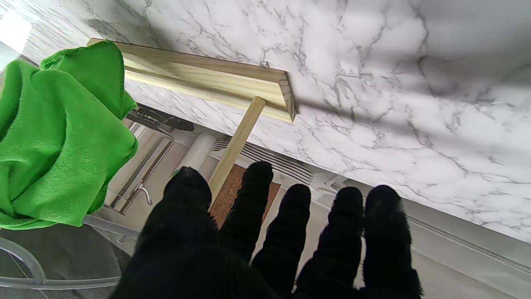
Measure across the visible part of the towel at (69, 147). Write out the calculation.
True size ~ 18.9 cm
Edges: (69, 49), (69, 224)
Size in the image = 224 - 49 = 175 px
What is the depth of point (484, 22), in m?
0.109
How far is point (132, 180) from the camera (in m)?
0.592
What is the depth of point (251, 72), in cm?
22.7
